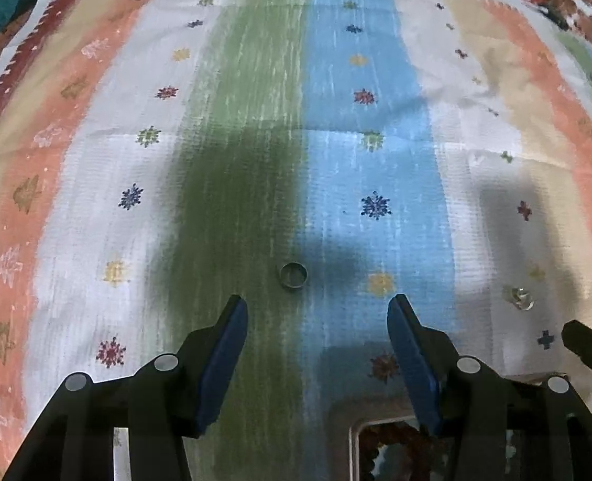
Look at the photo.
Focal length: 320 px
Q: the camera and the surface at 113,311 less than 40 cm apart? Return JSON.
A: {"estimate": true}
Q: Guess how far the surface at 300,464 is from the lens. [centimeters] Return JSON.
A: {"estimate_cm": 17.0}
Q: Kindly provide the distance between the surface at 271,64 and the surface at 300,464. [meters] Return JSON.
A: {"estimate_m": 0.340}
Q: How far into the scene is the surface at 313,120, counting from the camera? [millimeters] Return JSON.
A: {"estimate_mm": 262}
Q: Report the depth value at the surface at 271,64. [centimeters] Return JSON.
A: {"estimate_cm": 28.6}
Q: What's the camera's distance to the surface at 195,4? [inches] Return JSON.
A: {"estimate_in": 12.7}
